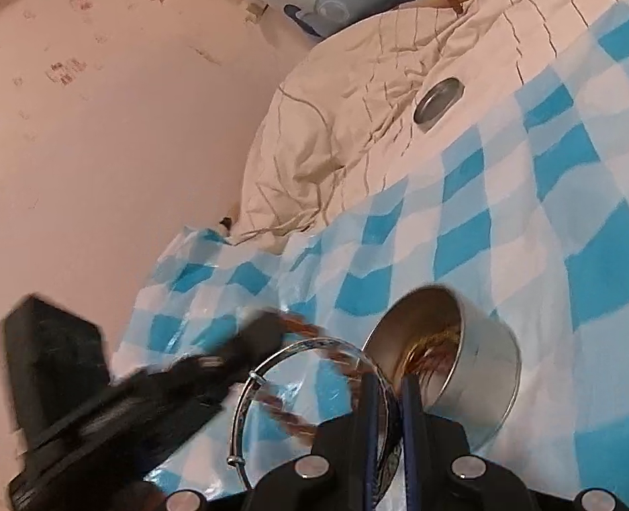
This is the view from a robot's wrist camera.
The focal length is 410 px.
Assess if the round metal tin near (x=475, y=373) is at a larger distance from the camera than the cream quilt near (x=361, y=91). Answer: nope
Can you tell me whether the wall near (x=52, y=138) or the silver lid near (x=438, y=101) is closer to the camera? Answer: the silver lid
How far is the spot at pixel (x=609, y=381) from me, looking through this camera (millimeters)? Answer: 130 mm
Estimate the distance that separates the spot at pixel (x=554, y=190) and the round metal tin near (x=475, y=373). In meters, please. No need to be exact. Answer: 0.14 m
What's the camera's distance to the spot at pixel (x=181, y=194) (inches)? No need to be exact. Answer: 39 in
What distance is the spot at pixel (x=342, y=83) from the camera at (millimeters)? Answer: 887 mm
